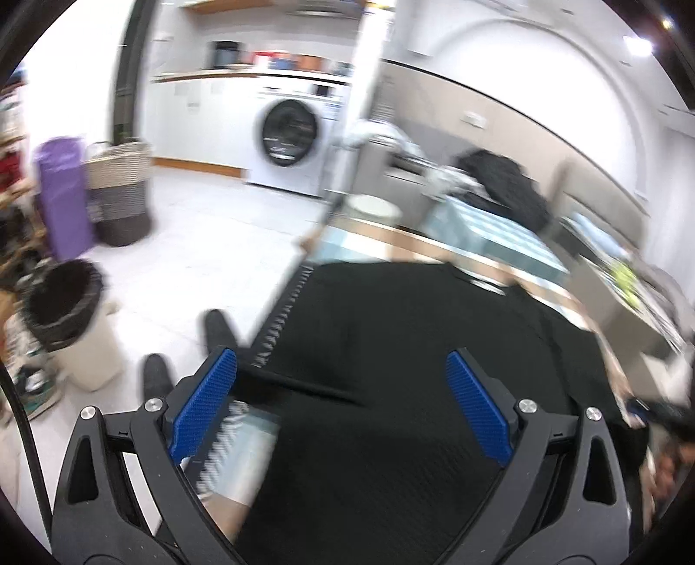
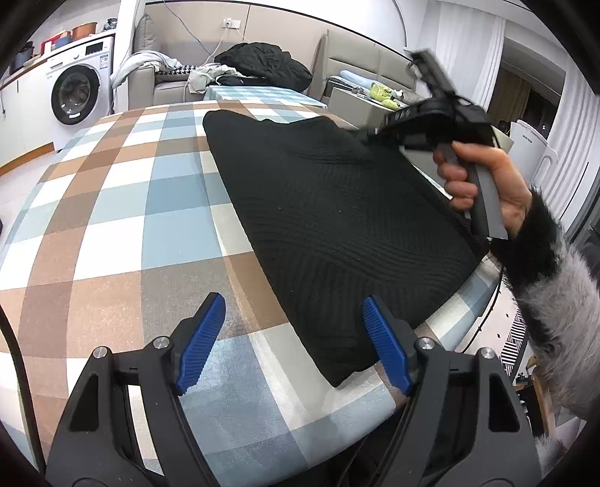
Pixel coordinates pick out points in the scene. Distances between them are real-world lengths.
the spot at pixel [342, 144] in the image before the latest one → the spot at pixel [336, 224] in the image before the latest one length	1.30 m
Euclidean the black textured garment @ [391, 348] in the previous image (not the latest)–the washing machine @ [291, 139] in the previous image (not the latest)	1.98 m
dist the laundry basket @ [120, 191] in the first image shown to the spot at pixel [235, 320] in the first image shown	0.85 m
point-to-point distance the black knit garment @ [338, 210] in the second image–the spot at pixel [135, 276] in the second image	0.18 m
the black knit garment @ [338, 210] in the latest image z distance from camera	0.21 m
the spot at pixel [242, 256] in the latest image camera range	0.19 m
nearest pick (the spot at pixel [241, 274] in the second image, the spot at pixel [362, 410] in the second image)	the spot at pixel [362, 410] in the second image
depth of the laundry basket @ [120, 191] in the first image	0.90 m
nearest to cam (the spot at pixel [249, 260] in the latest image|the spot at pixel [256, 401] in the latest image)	the spot at pixel [256, 401] in the latest image
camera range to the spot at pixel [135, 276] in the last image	0.15 m
